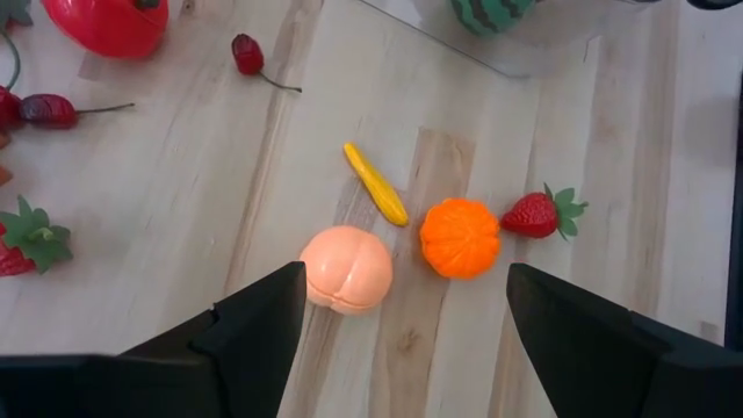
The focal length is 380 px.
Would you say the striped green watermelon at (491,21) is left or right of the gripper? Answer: right
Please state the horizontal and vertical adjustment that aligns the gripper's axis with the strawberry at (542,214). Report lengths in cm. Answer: right by 10.1, then down by 3.1
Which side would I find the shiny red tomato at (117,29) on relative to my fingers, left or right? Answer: left
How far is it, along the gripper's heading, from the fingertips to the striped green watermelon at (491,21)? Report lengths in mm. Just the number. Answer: 184
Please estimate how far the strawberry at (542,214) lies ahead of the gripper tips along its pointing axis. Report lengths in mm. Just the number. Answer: 138
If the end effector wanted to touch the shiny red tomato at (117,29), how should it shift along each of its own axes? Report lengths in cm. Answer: left by 15.2, then up by 8.0, then forward by 12.9
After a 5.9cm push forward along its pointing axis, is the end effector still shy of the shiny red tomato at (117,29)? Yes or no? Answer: yes
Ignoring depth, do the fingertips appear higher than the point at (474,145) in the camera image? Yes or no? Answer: no
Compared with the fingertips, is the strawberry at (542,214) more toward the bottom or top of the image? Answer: top
